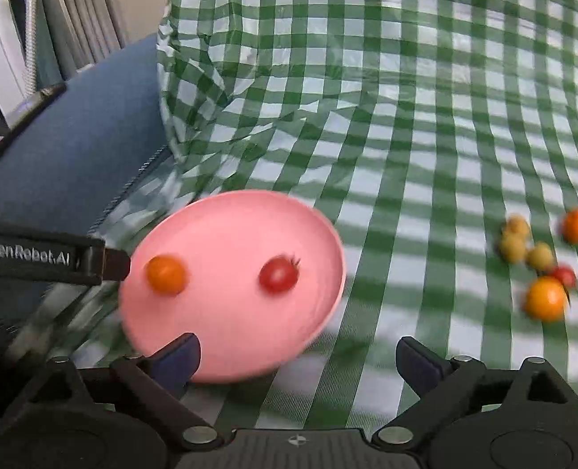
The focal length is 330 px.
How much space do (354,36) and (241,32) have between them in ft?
0.617

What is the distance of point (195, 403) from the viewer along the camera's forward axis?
21.8 cm

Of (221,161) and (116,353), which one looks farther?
(221,161)

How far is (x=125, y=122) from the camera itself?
35.1 centimetres

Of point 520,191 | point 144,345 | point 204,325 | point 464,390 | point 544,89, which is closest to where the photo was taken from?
point 464,390

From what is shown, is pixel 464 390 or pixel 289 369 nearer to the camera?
pixel 464 390

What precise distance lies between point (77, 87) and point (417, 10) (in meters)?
0.519

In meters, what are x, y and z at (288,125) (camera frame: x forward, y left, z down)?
(0.441, 0.002, -0.150)

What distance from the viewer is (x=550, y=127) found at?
391 millimetres

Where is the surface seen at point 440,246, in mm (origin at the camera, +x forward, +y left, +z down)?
(297, -145, 9)

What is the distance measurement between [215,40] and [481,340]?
0.558 m

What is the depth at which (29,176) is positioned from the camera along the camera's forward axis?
0.807 ft

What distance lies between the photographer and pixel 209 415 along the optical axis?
212 millimetres

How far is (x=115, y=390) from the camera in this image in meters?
0.075

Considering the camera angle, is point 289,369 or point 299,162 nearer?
point 289,369

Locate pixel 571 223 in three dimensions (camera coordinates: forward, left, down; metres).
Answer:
(0.266, -0.308, -0.019)

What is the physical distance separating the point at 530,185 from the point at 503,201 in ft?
0.208

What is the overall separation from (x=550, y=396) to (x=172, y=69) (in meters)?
0.501

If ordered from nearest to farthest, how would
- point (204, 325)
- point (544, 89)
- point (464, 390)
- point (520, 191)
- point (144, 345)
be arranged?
point (464, 390), point (144, 345), point (204, 325), point (520, 191), point (544, 89)

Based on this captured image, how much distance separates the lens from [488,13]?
391mm

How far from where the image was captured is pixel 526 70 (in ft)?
1.341

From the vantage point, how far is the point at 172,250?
314 millimetres

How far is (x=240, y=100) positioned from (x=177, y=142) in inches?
5.91
